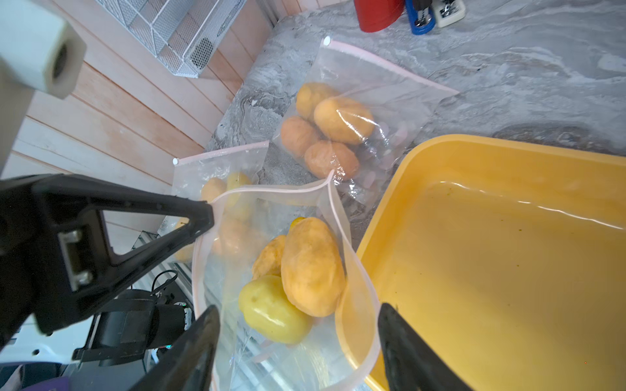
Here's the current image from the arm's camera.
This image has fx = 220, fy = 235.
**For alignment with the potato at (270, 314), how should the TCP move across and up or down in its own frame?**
left: 3.3 centimeters and down: 12.2 centimeters

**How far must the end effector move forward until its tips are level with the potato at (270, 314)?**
9.1 centimeters

